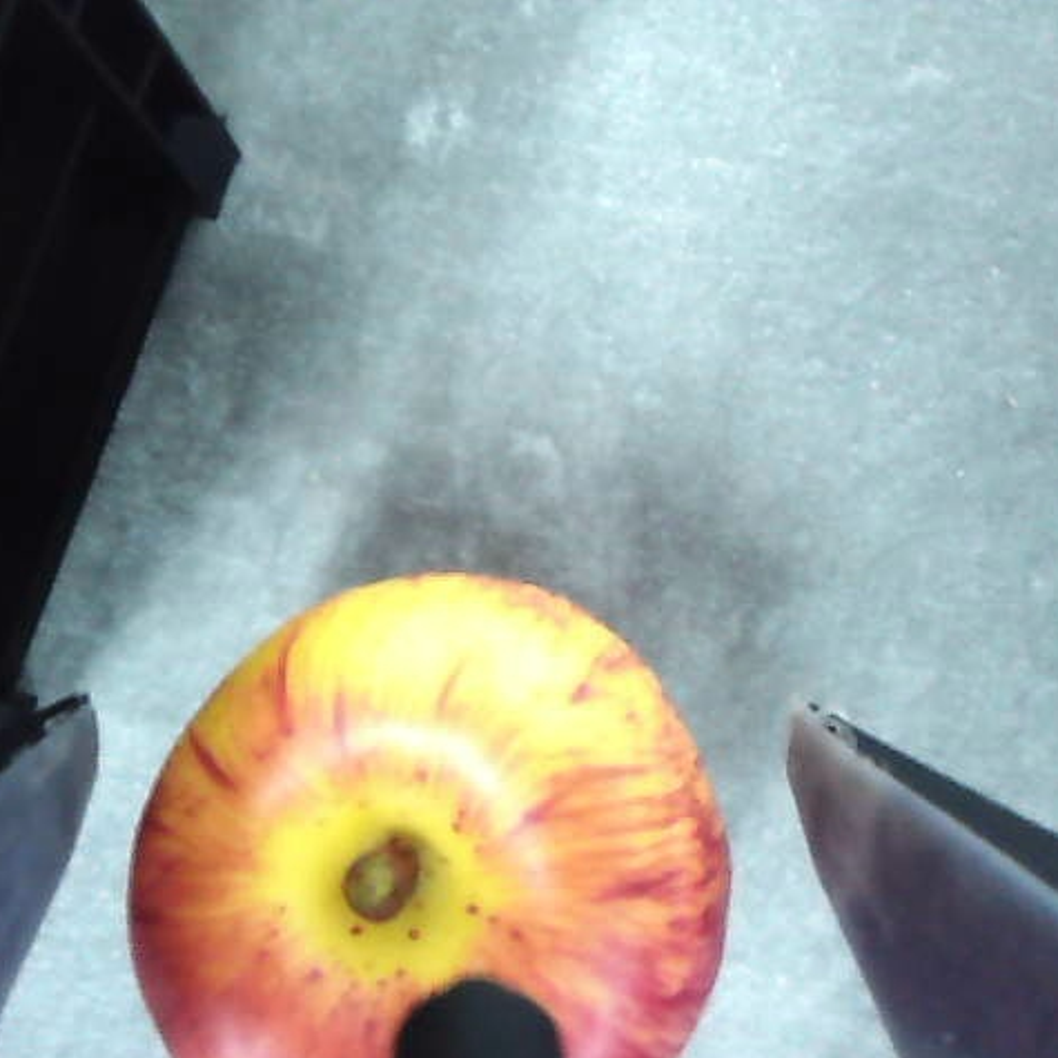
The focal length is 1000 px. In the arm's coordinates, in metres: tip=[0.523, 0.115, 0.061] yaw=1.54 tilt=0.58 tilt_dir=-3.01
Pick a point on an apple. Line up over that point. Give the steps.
Apple: pixel (430, 829)
Spot straight below the gripper: (464, 723)
Error right in the image: about -0.002 m
Error up in the image: about -0.012 m
Image right, in the arm's axes = (cos(yaw), sin(yaw)) = (cos(1.54), sin(1.54)) = (0.031, 1.000)
Image up, in the arm's axes = (-sin(yaw), cos(yaw)) = (-1.000, 0.031)
Move = error right * image right + error up * image up = -0.002 * (0.031, 1.000) + (-0.012) * (-1.000, 0.031) = (0.012, -0.002) m
Goal = tip + move = (0.523, 0.115) + (0.012, -0.002) = (0.535, 0.113) m
Length of the move = sqrt(0.012^2 + (-0.002)^2) = 0.012 m
Lined up already (within 0.02 m)? 0.012 < 0.02, so yes
